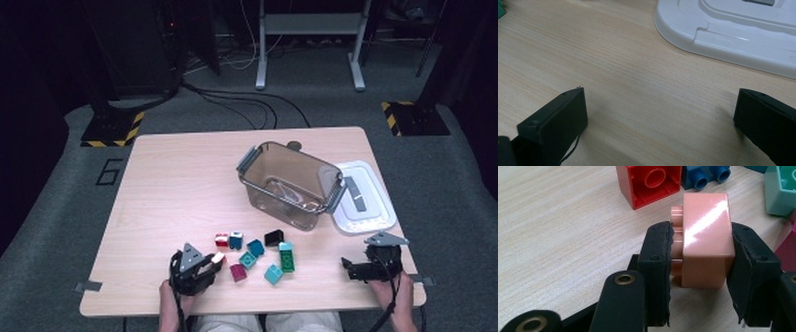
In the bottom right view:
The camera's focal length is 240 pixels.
How far does the peach brick at column 705, row 243 lie from the point of view of this shot? In millimeters, please. Digits only.
Answer: 86
What width must the gripper clear to close on the peach brick at column 705, row 243? In millimeters, please. Digits only.
Answer: 22
How long is the peach brick at column 705, row 243? In millimeters, please. Digits only.
Answer: 38
